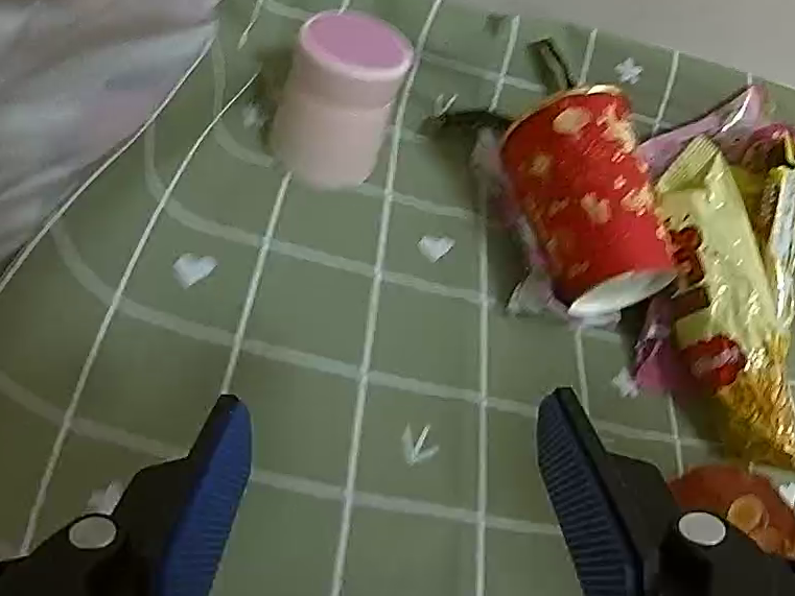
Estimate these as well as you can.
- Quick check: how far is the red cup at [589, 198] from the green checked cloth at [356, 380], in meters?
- 0.118 meters
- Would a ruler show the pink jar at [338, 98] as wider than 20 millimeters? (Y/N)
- Y
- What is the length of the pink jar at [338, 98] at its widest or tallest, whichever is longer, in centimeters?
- 8.1 centimeters
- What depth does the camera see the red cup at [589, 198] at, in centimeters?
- 25.2 centimeters
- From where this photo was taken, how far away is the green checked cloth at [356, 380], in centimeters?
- 23.2 centimeters
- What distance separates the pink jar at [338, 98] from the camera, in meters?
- 0.257 meters
